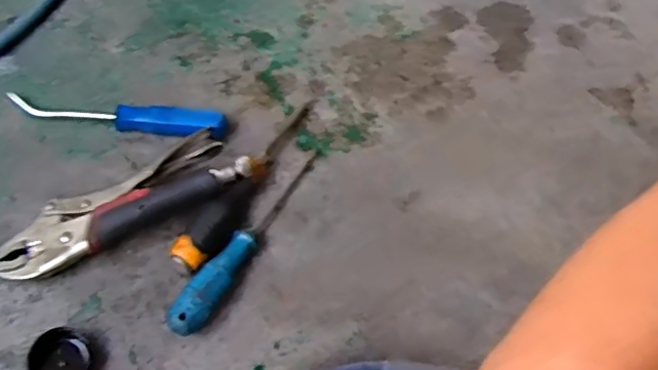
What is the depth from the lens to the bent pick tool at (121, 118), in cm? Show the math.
Edge pixels: (18, 107), (229, 127)
Real span parallel to the image plane ≈ 19.1 cm
Span in pixels = sqrt((229 - 18)^2 + (127 - 107)^2) = 212 px
Focal length ≈ 660 px
Depth = focal length * real span / span in pixels = 660 * 19.1 / 212 = 59.5 cm
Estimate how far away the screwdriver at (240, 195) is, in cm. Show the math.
Edge pixels: (314, 100), (175, 261)
Real span parallel to the image plane ≈ 18.1 cm
Span in pixels = sqrt((314 - 175)^2 + (261 - 100)^2) = 213 px
Depth = focal length * real span / span in pixels = 660 * 18.1 / 213 = 56.1 cm
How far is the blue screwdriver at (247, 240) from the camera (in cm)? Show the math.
Edge pixels: (315, 152), (180, 334)
Real span parallel to the image plane ≈ 18.5 cm
Span in pixels = sqrt((315 - 180)^2 + (334 - 152)^2) = 227 px
Depth = focal length * real span / span in pixels = 660 * 18.5 / 227 = 53.8 cm
